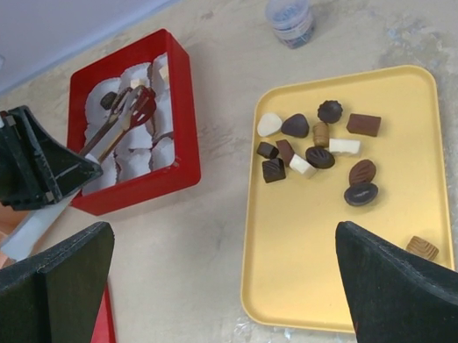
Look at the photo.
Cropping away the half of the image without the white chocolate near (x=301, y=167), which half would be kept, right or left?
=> Right.
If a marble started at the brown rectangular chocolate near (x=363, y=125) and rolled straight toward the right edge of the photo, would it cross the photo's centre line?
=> No.
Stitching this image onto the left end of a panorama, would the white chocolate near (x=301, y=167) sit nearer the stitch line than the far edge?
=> Yes.
